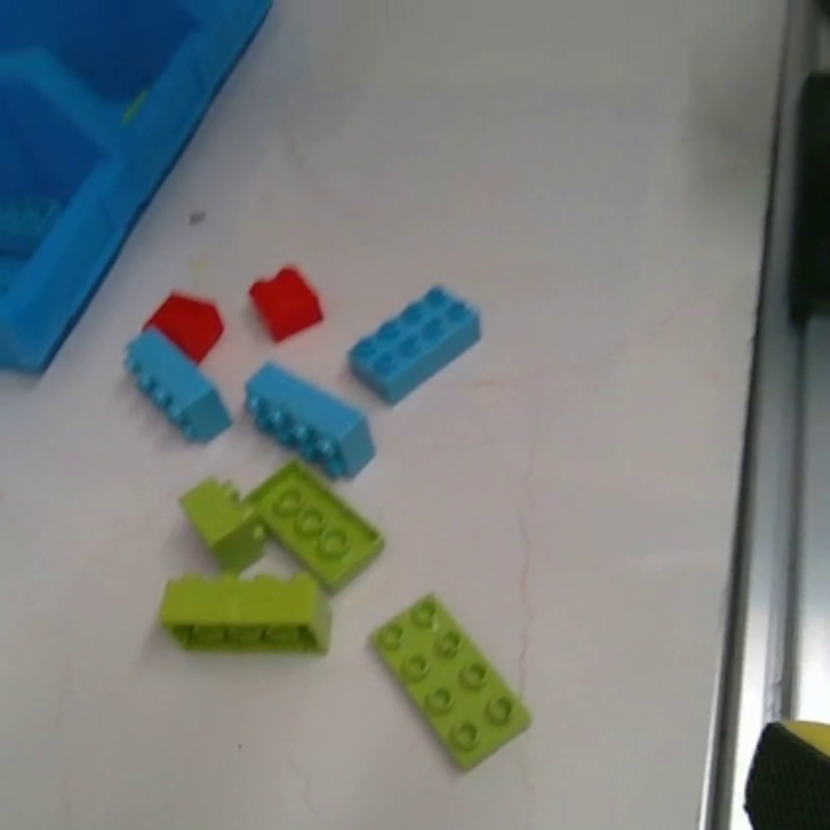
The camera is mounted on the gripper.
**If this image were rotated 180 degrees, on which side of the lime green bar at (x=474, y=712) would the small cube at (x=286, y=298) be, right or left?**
right

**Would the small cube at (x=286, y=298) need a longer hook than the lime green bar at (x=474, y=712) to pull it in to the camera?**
yes

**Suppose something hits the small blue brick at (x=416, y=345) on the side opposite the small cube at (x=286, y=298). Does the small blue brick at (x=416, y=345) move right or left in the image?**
left

